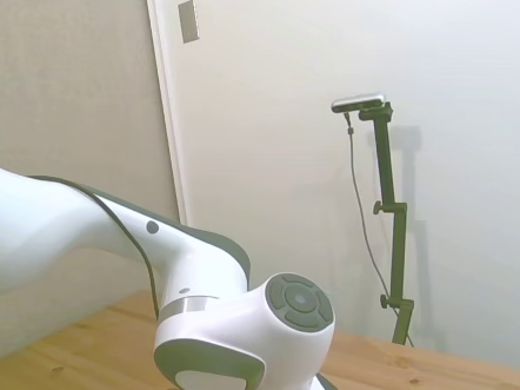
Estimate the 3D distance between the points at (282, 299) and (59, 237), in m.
0.207
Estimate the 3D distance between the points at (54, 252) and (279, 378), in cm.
24.7
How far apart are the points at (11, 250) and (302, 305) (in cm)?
25.6
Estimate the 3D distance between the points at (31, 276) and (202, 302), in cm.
16.2
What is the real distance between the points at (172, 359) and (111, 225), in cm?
14.6
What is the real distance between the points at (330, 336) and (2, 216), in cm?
30.5
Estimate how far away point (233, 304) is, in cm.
44.3
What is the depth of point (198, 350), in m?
0.431
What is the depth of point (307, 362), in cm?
44.2
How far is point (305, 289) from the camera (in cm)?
44.5
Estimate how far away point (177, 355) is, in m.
0.436
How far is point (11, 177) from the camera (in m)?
0.385
